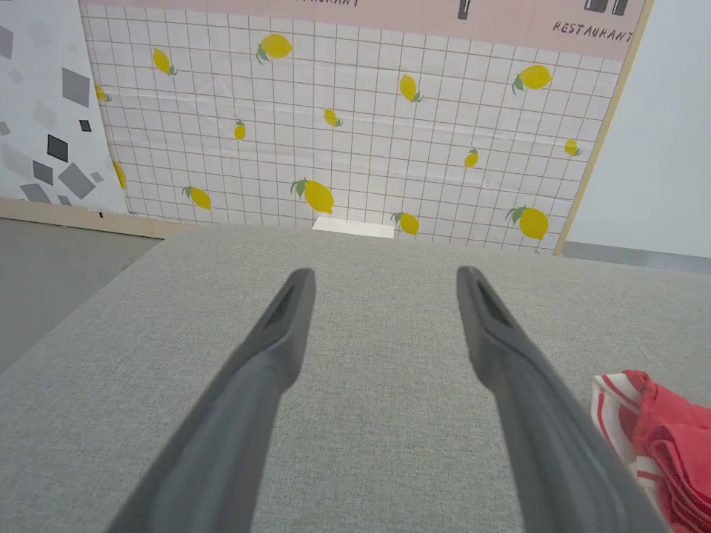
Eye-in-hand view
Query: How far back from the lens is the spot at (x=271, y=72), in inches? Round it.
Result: I'd estimate 33 in.
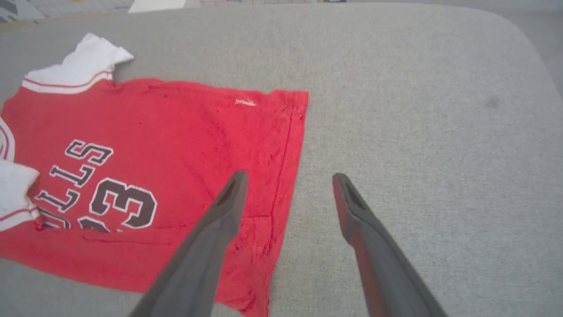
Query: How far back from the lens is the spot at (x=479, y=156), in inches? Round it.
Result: I'd estimate 9 in.
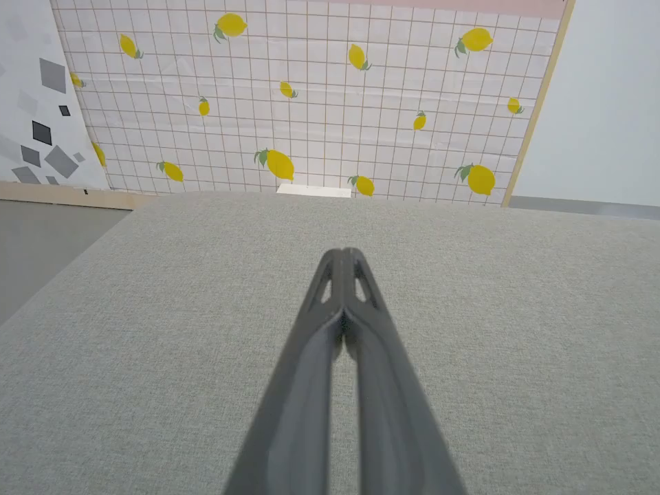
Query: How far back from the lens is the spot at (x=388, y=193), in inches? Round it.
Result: I'd estimate 40 in.
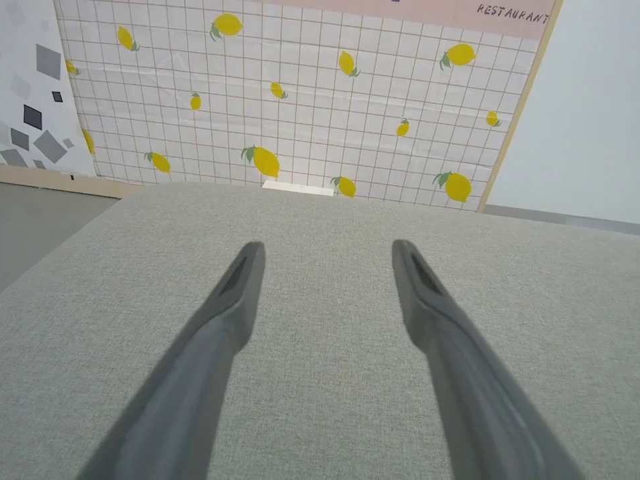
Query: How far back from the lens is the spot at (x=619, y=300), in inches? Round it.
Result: I'd estimate 13 in.
